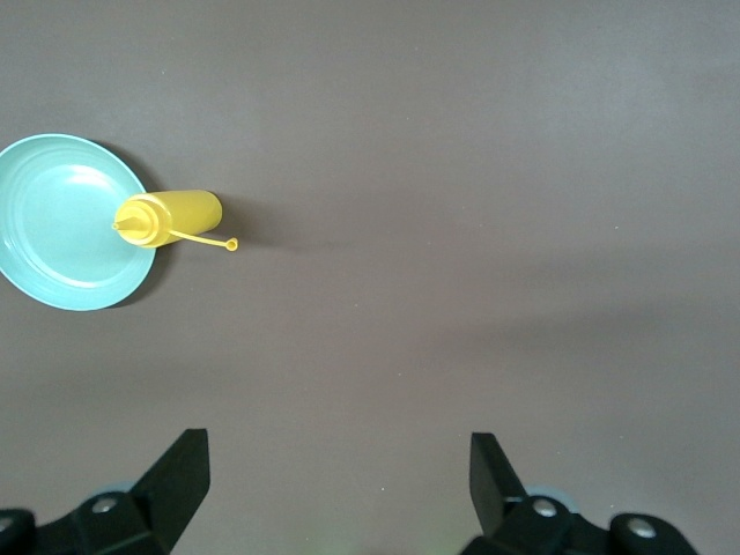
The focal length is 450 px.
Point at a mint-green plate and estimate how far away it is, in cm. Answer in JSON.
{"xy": [65, 185], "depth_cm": 50.8}
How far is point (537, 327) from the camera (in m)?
0.555
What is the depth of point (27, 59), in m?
0.484
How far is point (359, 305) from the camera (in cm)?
54.8
